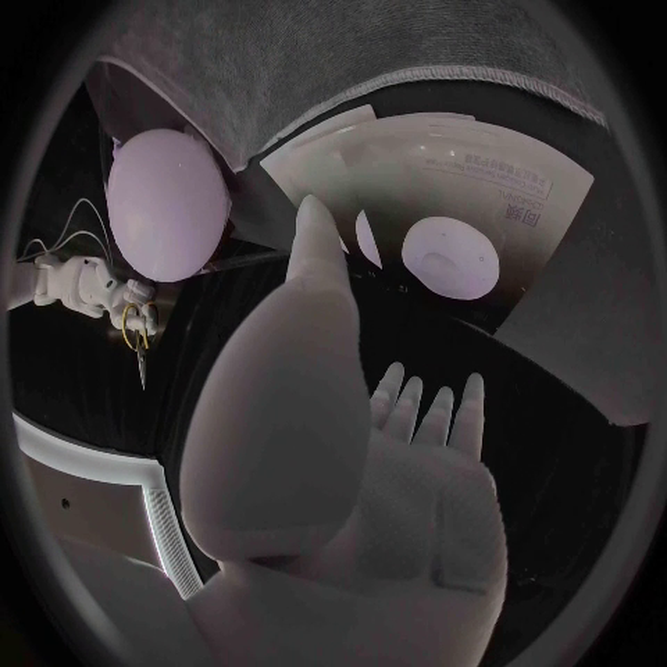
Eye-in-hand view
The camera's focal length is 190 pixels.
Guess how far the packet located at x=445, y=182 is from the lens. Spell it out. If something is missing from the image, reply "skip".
Ninety-one millimetres

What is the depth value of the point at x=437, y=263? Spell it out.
One hundred fifty-two millimetres

